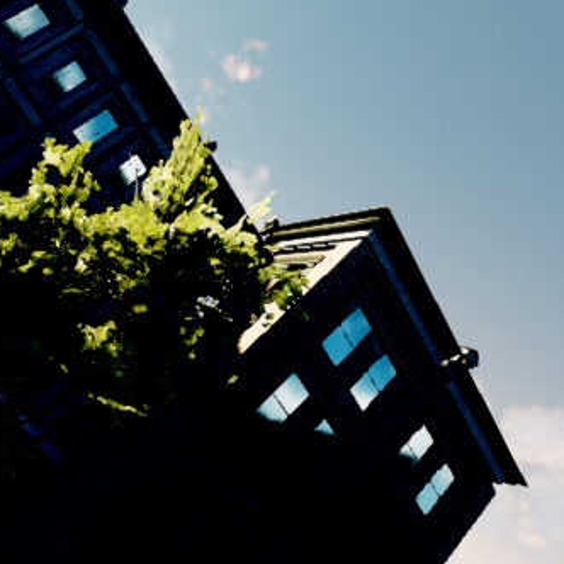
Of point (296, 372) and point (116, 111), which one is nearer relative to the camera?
point (296, 372)

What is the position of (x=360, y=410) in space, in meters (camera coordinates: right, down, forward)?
(2.34, 3.98, 16.96)

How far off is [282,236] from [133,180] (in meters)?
6.04

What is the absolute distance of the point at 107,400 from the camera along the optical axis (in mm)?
8959

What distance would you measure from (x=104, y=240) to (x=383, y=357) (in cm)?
1143

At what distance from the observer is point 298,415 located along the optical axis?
51.1 ft

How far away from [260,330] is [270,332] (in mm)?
289

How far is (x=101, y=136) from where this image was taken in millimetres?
16505

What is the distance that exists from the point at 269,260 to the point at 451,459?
915 centimetres

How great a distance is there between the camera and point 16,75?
14895 mm

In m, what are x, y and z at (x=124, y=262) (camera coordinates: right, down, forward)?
(-2.85, -0.33, 9.58)

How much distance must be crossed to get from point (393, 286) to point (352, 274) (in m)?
1.73

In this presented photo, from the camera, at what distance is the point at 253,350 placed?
568 inches

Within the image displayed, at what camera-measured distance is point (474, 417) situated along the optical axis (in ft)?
64.2

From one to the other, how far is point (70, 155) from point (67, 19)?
376 inches

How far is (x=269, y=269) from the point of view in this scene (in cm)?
1069

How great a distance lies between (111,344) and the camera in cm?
976

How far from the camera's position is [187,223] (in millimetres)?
9484

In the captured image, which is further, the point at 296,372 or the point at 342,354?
the point at 342,354

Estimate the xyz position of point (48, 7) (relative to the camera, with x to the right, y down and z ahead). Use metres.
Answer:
(-6.83, -7.96, 15.60)
